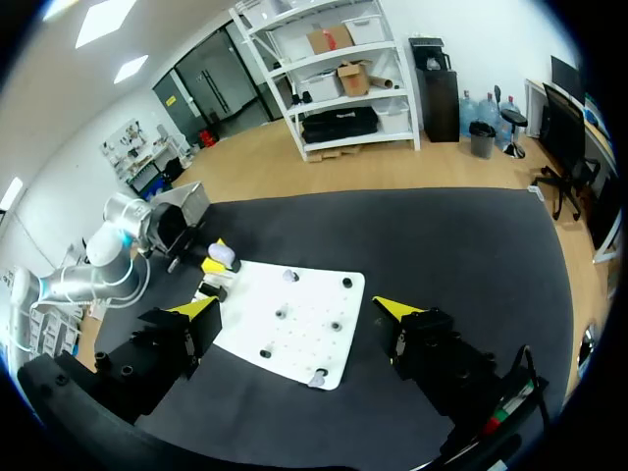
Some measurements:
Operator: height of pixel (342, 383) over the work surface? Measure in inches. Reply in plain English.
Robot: It's 0.0 inches up.
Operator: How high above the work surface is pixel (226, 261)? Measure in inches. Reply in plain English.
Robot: Its height is 1.8 inches.
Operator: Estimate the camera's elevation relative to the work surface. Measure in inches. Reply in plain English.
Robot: It's 10.2 inches up.
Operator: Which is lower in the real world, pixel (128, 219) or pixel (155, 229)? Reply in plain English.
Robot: It's pixel (155, 229).
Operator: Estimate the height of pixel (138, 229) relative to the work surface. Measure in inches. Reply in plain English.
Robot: Its height is 6.2 inches.
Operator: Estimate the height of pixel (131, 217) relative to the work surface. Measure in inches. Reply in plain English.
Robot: Its height is 7.1 inches.
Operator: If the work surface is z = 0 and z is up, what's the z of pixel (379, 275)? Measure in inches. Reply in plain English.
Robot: It's 0.0 inches up.
